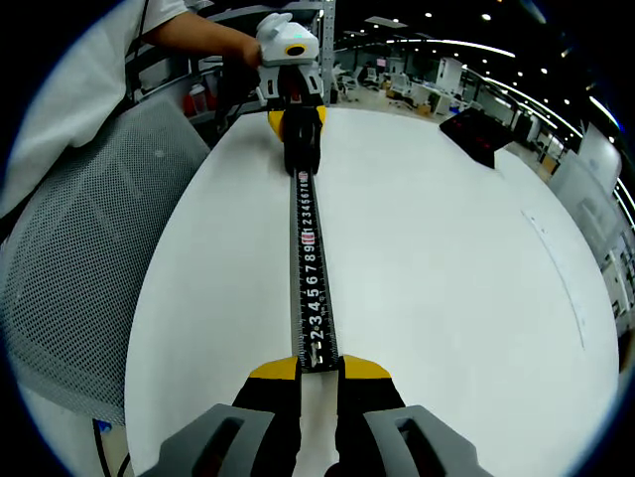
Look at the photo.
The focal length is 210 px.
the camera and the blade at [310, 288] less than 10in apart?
Yep.
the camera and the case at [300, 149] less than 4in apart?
Nope.
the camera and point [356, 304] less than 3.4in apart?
Nope.
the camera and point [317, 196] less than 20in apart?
Yep.
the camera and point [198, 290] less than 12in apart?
Yep.
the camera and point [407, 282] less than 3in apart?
Nope.
